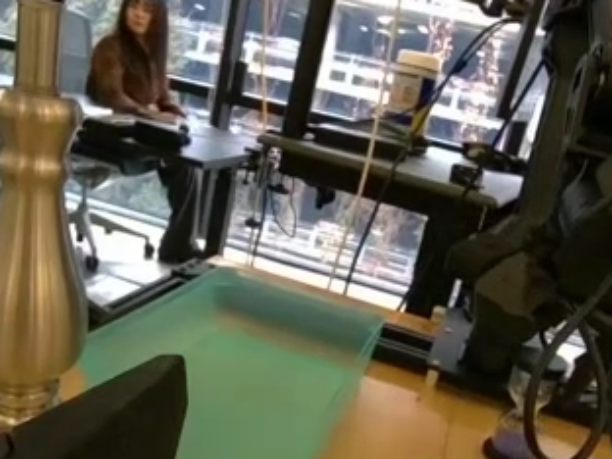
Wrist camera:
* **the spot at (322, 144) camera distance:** 125 centimetres
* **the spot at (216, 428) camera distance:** 50 centimetres
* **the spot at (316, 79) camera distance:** 122 centimetres
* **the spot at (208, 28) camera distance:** 356 centimetres
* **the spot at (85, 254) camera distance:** 319 centimetres
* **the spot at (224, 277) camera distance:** 70 centimetres
